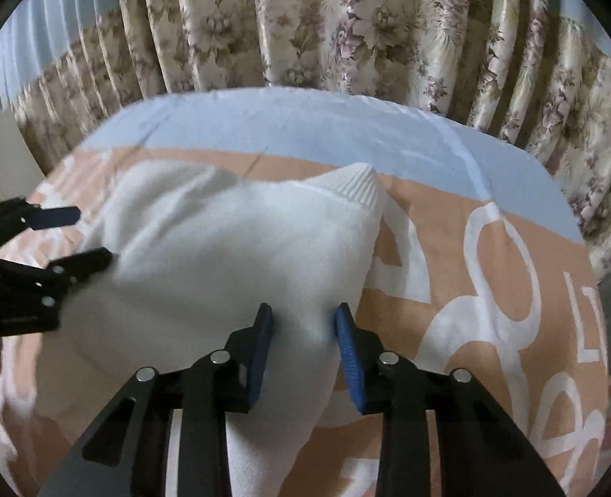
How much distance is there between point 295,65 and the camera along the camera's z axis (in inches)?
21.91

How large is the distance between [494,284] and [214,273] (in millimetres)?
220

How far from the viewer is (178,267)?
0.445 ft

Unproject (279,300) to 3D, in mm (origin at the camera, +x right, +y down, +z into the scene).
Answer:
(-13, 26, 125)

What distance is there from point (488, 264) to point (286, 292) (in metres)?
0.185

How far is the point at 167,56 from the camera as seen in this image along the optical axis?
1.738 feet

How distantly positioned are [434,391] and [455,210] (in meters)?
0.213

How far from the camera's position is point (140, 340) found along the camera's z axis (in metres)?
0.108

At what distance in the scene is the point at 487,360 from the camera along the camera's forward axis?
5.24 inches

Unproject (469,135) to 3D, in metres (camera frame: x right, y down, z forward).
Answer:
(0.276, -0.189, 0.321)

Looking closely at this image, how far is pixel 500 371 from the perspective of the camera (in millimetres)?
126

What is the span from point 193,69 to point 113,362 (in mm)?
751

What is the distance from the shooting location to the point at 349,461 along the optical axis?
0.342ft

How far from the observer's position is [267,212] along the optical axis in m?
0.167

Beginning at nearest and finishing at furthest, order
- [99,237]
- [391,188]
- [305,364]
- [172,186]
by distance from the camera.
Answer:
[305,364] < [99,237] < [172,186] < [391,188]

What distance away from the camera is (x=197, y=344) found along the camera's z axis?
11.1 centimetres

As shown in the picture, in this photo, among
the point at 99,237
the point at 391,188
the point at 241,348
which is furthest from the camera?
the point at 391,188

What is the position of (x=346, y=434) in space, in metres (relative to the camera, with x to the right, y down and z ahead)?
(0.025, 0.109, 0.116)

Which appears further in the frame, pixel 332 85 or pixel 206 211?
pixel 332 85

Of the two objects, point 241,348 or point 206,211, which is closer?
point 241,348

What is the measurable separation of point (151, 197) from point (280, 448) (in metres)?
0.180

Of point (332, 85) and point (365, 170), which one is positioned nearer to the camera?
point (365, 170)

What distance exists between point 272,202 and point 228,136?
197 millimetres
